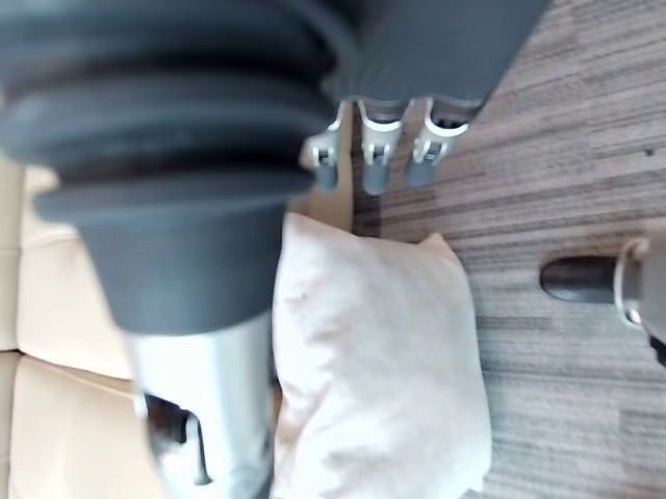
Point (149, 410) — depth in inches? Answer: 2.8 inches
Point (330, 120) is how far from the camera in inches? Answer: 2.4 inches
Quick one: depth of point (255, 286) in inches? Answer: 2.5 inches
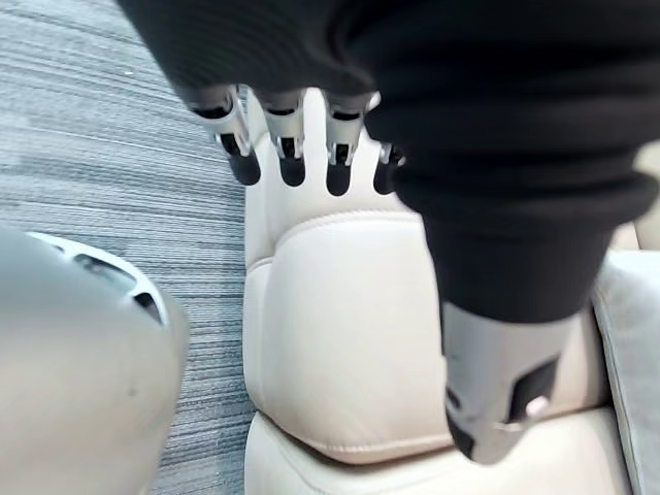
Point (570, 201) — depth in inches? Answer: 1.7 inches
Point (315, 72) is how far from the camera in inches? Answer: 2.9 inches
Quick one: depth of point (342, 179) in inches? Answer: 7.8 inches
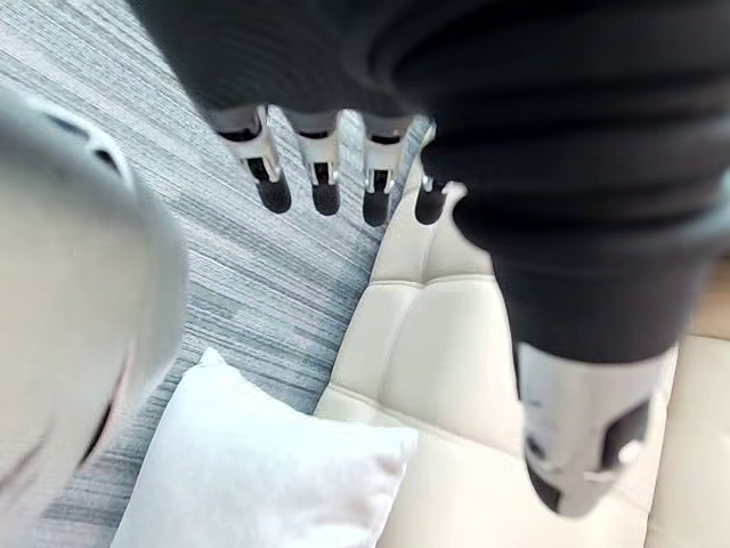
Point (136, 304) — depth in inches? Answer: 4.4 inches
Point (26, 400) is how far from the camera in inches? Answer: 3.3 inches
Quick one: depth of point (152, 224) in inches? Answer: 5.1 inches
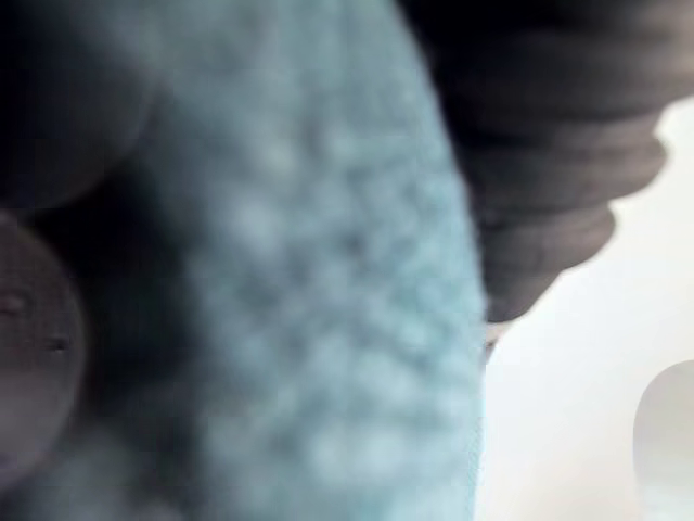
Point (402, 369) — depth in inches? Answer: 2.4 inches
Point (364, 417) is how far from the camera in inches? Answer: 2.2 inches
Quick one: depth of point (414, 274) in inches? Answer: 2.9 inches
